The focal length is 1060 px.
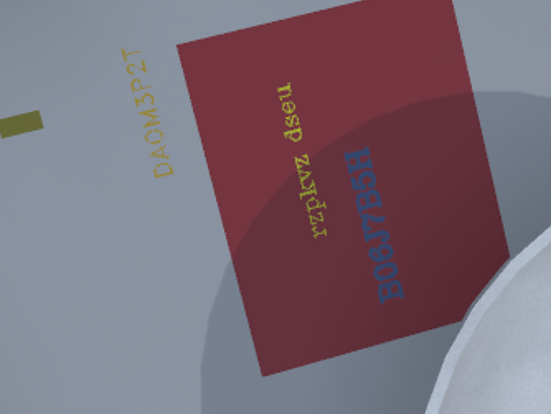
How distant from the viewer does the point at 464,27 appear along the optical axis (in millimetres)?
289

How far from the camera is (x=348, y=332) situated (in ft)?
0.971

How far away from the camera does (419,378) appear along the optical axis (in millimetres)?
300

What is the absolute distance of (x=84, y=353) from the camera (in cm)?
29.0

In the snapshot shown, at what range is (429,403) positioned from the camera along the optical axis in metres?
0.252

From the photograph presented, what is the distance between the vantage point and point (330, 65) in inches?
11.30
